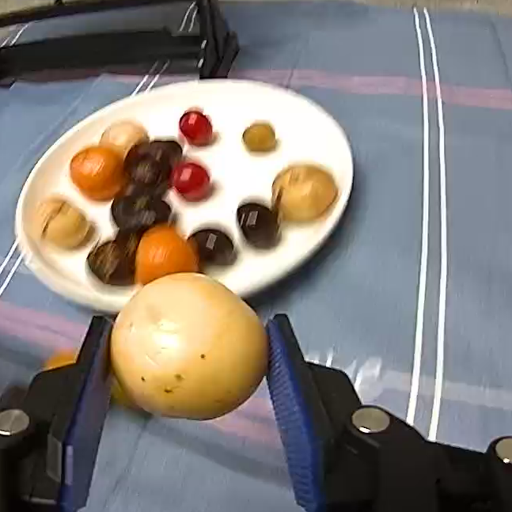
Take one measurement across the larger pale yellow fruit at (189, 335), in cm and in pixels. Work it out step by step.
Physical size ~ 3.8 cm
Endpoints: (189, 272), (189, 419)
Size in the image = 419 - 272 = 147 px
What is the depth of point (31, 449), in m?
0.071
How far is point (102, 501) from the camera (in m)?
0.224
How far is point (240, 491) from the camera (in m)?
0.216
